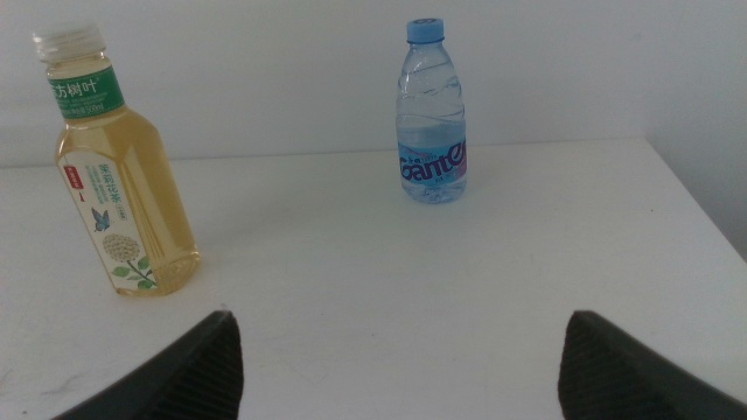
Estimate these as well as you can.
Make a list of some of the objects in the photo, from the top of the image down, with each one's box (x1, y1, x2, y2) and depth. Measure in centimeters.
1. clear plastic water bottle: [396, 19, 467, 203], 46.7 cm
2. yellow tea bottle: [34, 22, 200, 295], 36.0 cm

